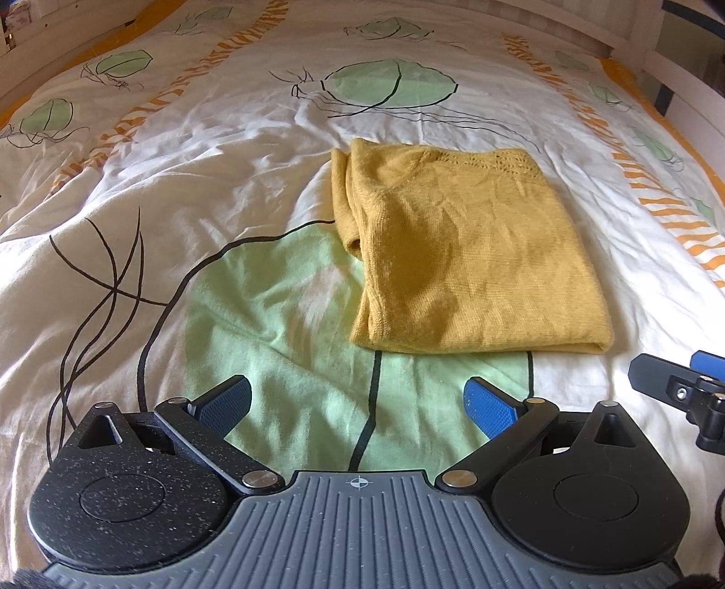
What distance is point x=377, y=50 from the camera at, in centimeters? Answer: 59.3 centimeters.
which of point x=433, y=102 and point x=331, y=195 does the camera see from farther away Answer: Point x=433, y=102.
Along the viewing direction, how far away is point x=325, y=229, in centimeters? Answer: 25.5 centimeters.
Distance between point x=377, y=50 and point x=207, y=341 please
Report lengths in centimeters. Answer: 72.0 centimeters.
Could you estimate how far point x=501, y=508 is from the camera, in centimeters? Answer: 5.0 centimeters.
